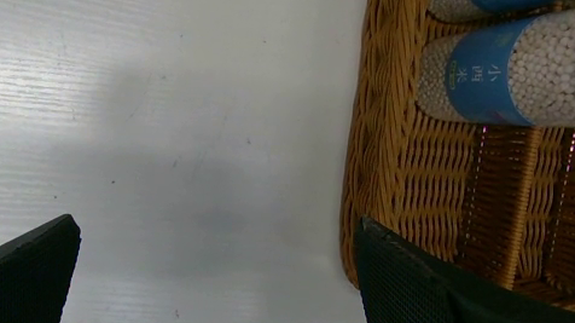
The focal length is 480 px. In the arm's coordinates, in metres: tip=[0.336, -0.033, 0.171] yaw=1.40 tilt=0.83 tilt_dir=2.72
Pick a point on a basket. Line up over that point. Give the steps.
Basket: at (512, 203)
Spot straight below the gripper: (158, 172)
Error right in the image ≈ 0.223 m
Error up in the image ≈ -0.018 m
Image right, in the arm's axes = (cos(yaw), sin(yaw)) = (cos(1.40), sin(1.40)) = (0.170, 0.985)
Image up, in the arm's axes = (-sin(yaw), cos(yaw)) = (-0.985, 0.170)
Move = error right * image right + error up * image up = 0.223 * (0.170, 0.985) + (-0.018) * (-0.985, 0.170) = (0.056, 0.217) m
Target = tip + move = (0.336, -0.033) + (0.056, 0.217) = (0.392, 0.184) m
Length of the move = sqrt(0.056^2 + 0.217^2) = 0.224 m
Lined up before moving (within 0.02 m)? 0.224 >= 0.02, so no
